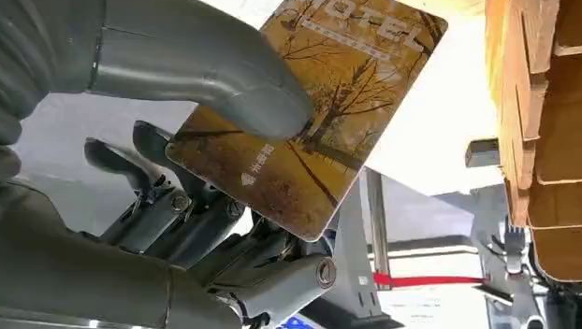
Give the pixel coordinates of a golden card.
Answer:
(309, 96)

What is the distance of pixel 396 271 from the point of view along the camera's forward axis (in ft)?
22.802

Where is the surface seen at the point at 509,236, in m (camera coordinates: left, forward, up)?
(-1.033, 1.871, -0.338)

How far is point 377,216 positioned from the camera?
2.010 metres

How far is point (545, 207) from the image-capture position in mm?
156

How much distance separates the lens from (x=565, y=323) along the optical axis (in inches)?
66.86

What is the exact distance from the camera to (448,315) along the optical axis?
21.316ft

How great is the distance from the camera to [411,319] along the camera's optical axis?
21.780 ft

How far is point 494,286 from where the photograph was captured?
304.5 centimetres

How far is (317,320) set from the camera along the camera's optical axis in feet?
4.069
